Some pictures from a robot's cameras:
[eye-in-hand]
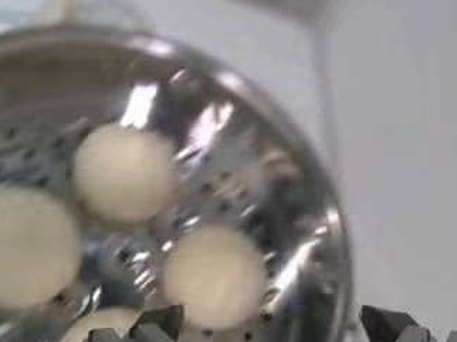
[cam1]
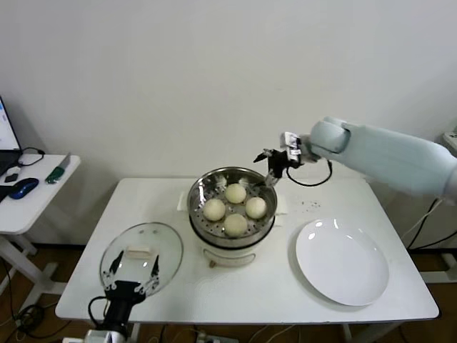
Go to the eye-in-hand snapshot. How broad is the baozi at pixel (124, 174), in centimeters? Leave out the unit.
7.2
